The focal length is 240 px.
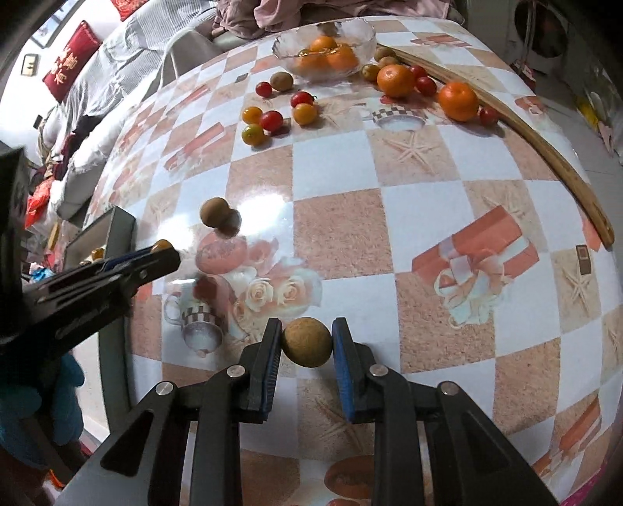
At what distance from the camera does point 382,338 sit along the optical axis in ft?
0.441

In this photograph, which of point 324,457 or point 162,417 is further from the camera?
point 324,457

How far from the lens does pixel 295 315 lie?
0.154m

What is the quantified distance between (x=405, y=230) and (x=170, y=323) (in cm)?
20.4

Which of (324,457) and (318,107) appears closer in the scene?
(324,457)

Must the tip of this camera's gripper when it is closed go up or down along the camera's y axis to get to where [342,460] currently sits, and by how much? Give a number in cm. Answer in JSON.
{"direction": "down", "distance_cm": 9.1}

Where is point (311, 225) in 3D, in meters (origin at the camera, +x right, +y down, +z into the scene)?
(0.004, -0.029, 0.168)

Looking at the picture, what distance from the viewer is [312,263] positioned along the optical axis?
0.160 meters

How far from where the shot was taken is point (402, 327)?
13.2 cm

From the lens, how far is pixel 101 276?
0.097 m

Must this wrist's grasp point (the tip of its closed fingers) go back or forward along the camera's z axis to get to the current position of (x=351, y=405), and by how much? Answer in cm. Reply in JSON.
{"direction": "back", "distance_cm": 6.5}

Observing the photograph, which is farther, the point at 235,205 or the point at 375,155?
the point at 235,205

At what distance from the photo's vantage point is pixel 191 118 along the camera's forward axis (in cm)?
27.3

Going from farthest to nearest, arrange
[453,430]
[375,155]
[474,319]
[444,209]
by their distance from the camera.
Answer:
[375,155] → [444,209] → [474,319] → [453,430]

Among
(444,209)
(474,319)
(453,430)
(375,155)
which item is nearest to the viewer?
(453,430)

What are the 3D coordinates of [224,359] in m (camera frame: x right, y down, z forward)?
(-0.060, 0.069, 0.160)

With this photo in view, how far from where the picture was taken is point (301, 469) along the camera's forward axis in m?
0.121

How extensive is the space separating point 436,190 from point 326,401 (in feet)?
0.529

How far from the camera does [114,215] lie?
0.695ft

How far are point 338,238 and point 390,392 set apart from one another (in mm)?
112

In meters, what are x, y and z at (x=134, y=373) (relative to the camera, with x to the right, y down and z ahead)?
(-0.180, 0.113, 0.185)

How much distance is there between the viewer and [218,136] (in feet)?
0.768

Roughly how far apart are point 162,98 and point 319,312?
0.550 metres

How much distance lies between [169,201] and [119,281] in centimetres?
16.9

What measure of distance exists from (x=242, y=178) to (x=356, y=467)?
0.245 meters

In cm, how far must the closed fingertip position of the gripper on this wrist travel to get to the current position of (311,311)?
2.4

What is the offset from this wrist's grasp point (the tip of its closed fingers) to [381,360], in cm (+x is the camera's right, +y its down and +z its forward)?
(4.4, 2.1, 0.2)
